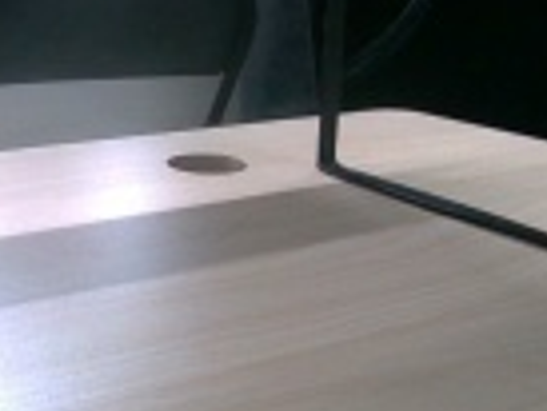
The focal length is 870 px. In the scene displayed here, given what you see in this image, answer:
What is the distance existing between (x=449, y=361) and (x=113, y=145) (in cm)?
36.6

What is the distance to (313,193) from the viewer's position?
541 millimetres

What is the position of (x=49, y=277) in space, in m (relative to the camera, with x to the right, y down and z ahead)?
(-0.099, 0.032, 0.374)

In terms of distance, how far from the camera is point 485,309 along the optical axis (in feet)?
1.261

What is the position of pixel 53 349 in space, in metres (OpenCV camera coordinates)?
(-0.079, 0.052, 0.306)

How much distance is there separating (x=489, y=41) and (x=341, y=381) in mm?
1366

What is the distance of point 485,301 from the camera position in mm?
394

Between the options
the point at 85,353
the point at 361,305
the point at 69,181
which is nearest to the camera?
the point at 85,353

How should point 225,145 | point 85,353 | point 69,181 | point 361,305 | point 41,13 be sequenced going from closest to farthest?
point 85,353
point 361,305
point 69,181
point 225,145
point 41,13

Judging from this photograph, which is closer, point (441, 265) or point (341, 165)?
point (441, 265)

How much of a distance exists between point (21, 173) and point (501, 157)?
335mm

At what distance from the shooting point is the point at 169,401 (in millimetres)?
280

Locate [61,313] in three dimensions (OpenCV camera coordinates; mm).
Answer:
(-84, 43, 338)

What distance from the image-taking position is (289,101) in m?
1.644

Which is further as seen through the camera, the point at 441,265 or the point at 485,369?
the point at 441,265

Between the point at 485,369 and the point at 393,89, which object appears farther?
the point at 393,89

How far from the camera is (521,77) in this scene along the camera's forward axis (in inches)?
61.42

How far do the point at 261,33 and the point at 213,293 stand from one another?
1.297 m

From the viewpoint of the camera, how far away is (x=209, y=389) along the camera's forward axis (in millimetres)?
291

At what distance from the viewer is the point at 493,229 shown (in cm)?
49.3

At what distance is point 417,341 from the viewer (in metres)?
0.349

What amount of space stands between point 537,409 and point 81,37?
858 millimetres

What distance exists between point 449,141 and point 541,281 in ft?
0.939
